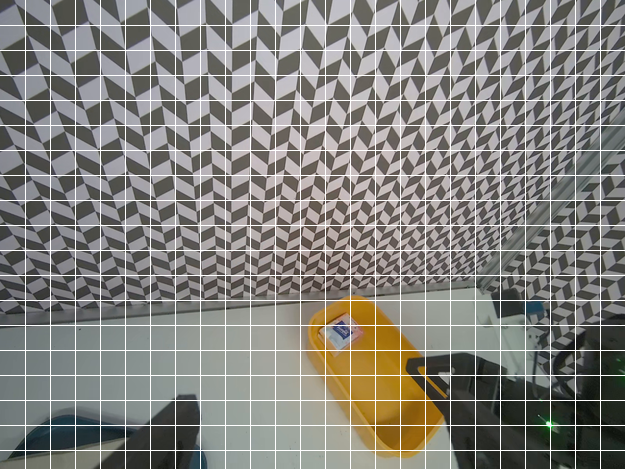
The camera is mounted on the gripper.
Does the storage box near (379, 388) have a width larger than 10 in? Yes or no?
no
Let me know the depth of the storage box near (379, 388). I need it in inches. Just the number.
18.5
